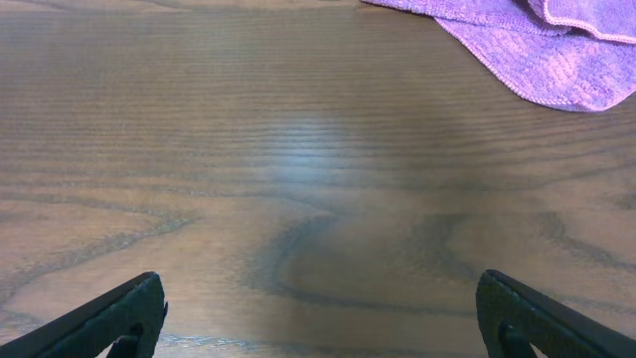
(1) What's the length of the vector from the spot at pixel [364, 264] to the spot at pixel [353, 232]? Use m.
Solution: It's about 0.019 m.
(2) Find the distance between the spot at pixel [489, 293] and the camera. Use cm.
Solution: Depth: 8.7 cm.
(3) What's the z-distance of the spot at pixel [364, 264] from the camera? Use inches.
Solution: It's roughly 7.0 in from the lens.
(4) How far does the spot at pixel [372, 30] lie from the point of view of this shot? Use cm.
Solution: About 25.7 cm.
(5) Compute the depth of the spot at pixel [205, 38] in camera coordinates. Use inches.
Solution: Roughly 9.8 in.
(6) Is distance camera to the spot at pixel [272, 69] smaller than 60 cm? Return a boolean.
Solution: true
